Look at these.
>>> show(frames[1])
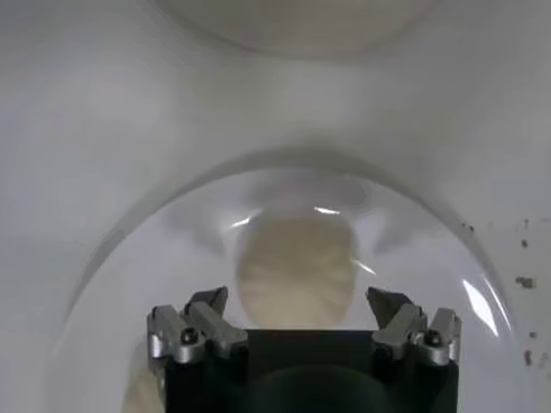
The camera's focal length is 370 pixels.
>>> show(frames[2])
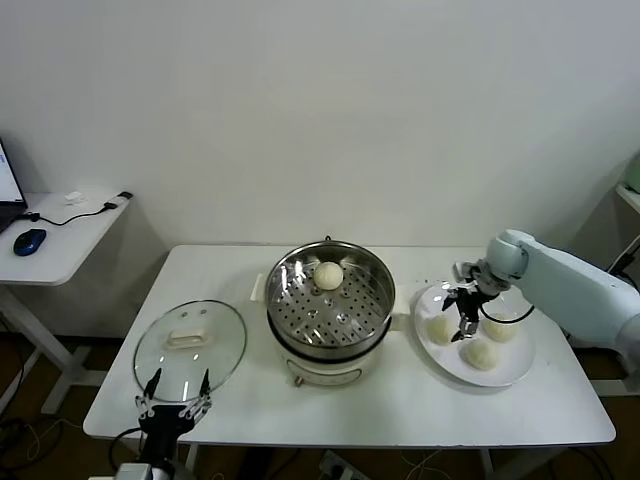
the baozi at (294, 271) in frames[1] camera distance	26.5 centimeters.
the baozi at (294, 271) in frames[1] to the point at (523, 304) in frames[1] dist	17.8 centimeters.
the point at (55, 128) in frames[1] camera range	27.4 centimeters.
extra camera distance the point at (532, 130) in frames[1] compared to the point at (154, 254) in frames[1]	4.4 centimeters.
